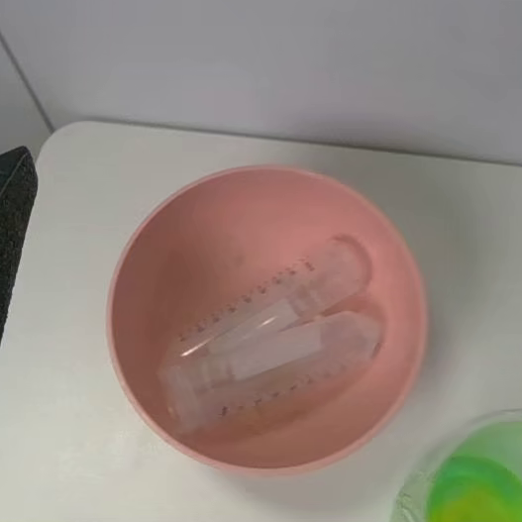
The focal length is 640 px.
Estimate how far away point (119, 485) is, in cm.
33.7
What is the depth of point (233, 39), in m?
0.35
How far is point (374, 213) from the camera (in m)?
0.32
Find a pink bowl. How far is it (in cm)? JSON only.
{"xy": [206, 231], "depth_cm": 35.5}
